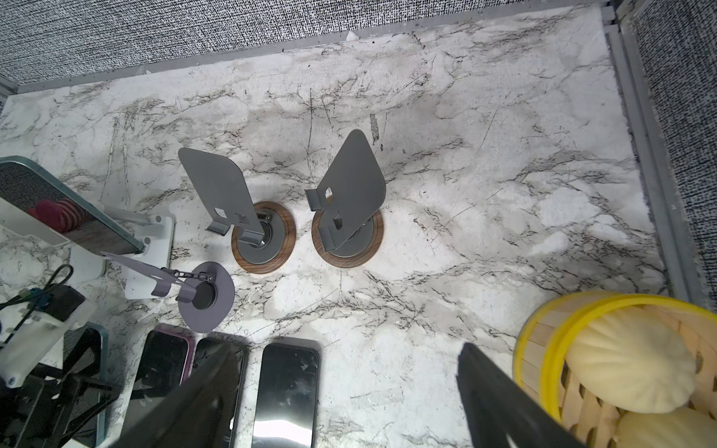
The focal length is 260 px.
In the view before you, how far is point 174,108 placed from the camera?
0.436 meters

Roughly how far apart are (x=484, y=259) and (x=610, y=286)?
12.0 cm

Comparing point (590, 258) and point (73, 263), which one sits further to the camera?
point (73, 263)

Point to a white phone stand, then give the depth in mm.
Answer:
(161, 240), 368 mm

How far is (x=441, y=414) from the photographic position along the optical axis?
0.908ft

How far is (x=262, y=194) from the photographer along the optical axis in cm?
36.8

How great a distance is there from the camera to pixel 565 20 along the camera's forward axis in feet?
1.145

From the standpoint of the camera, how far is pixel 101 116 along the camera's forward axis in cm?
46.3

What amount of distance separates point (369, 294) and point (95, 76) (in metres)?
0.682

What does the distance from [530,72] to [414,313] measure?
12.88 inches

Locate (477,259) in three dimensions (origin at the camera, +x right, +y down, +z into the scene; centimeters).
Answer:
(13.7, 3.7, 30.4)

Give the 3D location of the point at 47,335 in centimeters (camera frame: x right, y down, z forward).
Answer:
(-34.0, 11.4, 26.6)

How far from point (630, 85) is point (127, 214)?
66.0 centimetres

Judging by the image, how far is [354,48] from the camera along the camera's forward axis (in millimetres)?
398

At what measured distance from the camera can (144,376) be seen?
0.327 meters

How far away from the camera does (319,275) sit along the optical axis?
1.078 feet

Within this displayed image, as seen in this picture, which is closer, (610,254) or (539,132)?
(610,254)

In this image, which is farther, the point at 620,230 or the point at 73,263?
the point at 73,263
